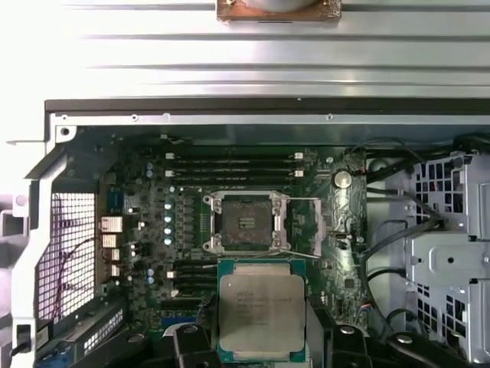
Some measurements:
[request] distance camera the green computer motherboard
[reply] Around 35.6 centimeters
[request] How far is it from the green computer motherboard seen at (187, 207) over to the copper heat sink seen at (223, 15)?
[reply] Around 24.3 centimeters
